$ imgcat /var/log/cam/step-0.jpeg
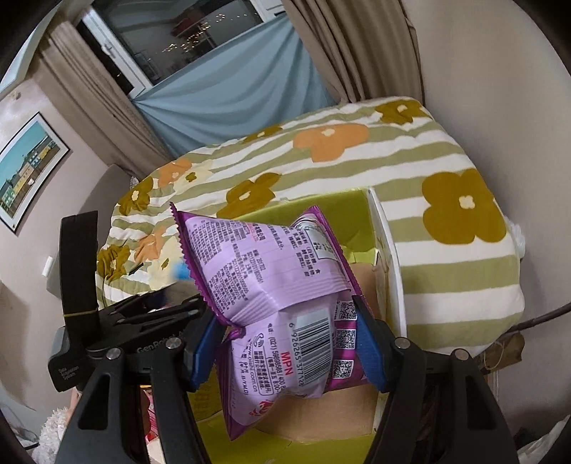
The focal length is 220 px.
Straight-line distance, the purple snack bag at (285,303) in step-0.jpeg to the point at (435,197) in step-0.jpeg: 56.9cm.
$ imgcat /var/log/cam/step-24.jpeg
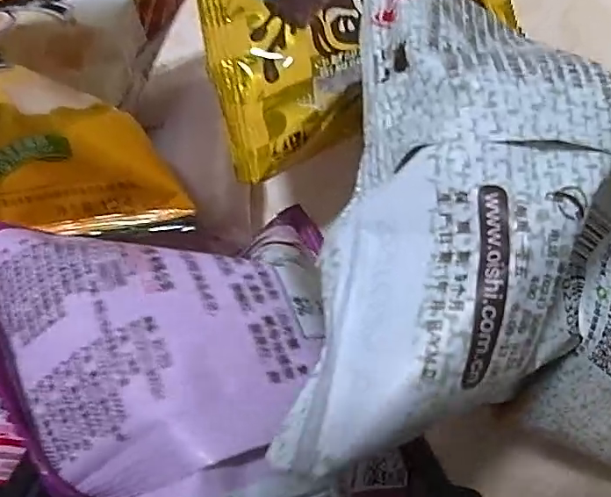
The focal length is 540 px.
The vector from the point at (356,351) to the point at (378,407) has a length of 0.9cm.
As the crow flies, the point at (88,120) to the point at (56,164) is 1.5cm.
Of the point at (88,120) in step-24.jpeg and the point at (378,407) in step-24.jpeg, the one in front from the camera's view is the point at (378,407) in step-24.jpeg.
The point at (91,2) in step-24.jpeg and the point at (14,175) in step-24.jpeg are 6.3cm apart.
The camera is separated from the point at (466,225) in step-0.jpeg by 39.6cm.
